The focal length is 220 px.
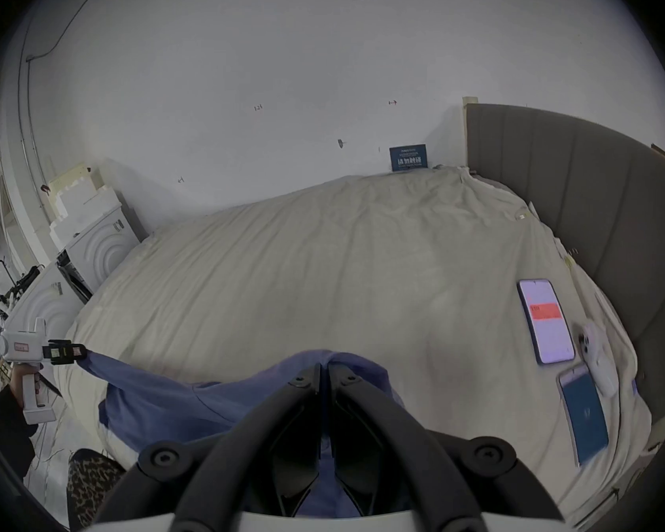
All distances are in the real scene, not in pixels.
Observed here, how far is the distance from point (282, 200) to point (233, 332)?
71.0cm

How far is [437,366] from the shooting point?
0.273 metres

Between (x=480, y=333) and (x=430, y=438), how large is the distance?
31.4 centimetres

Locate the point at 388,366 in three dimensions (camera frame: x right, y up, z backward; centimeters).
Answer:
(8.1, -14.4, -29.6)

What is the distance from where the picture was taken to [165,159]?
3.343ft

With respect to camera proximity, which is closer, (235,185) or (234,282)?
(234,282)

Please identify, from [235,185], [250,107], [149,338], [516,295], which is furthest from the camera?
[235,185]

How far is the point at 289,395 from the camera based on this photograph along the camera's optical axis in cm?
7.3

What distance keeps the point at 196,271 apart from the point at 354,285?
51.3 cm

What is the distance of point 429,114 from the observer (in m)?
0.818

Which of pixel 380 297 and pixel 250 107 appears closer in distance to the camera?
pixel 380 297

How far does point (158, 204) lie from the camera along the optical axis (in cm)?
121.8

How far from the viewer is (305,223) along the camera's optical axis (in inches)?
27.68

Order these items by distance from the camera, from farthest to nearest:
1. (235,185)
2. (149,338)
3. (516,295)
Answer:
(235,185) > (149,338) > (516,295)

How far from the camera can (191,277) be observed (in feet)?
1.999

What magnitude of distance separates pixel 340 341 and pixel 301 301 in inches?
4.90

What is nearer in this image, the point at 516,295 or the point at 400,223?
the point at 516,295

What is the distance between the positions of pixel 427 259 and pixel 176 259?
2.855 ft

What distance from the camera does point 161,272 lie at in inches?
27.50

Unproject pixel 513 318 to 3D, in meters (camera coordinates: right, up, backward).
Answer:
(0.293, -0.083, -0.280)

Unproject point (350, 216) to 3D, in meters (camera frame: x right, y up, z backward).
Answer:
(0.055, 0.153, -0.673)

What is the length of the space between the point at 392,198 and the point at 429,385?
592mm

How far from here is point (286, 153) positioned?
1005mm
